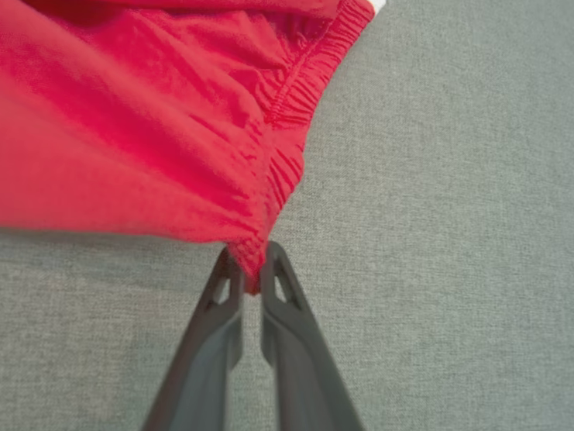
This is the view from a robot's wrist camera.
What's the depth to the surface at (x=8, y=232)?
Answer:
Somewhere near 13.0 centimeters.
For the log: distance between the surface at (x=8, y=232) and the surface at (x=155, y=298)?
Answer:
~6.1 centimeters
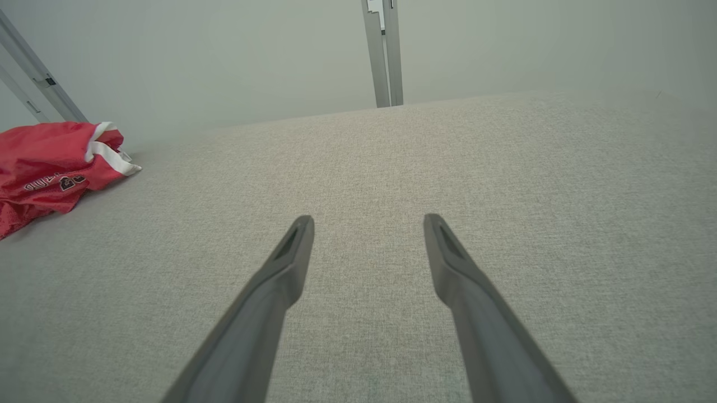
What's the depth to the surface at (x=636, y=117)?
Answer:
Somewhere near 32.2 centimeters.
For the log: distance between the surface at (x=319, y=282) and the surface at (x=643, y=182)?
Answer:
~30.6 centimeters
